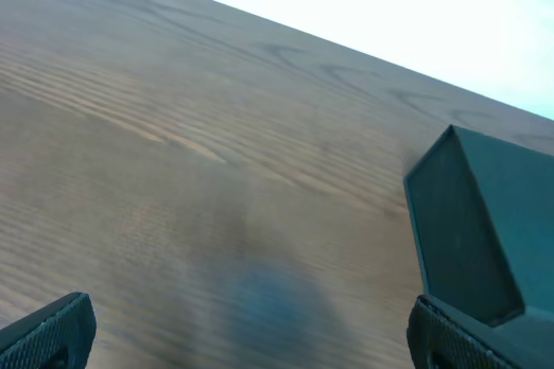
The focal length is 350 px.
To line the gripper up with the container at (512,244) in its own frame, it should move 18.0 cm to the right and 6.3 cm down.
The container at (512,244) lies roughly 22.6 cm from the fingertips.
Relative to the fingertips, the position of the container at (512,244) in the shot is higher.
